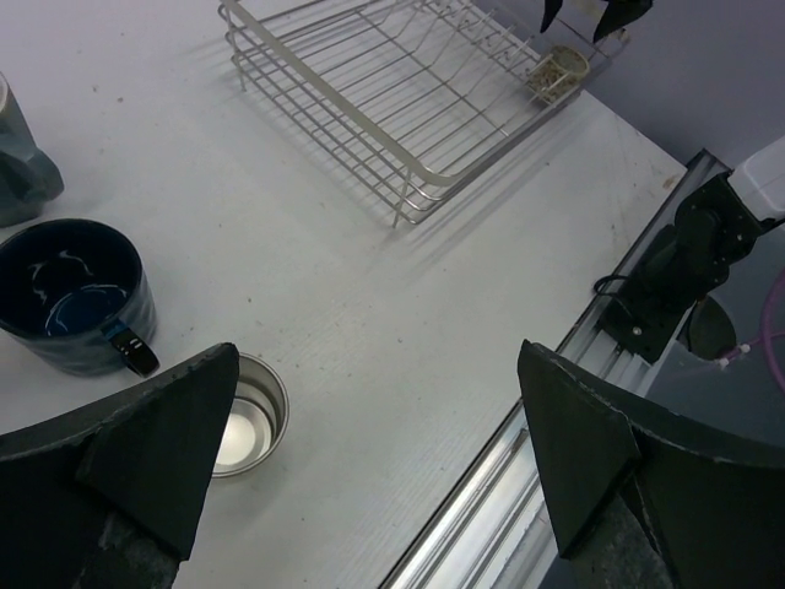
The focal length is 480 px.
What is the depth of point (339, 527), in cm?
35.4
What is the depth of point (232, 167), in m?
0.477
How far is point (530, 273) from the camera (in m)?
0.514
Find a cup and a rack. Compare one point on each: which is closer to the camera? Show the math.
Cup: at (77, 306), depth ≈ 36.3 cm
Rack: at (415, 91), depth ≈ 59.9 cm
Compare the depths: 36.3 < 59.9
Answer: cup
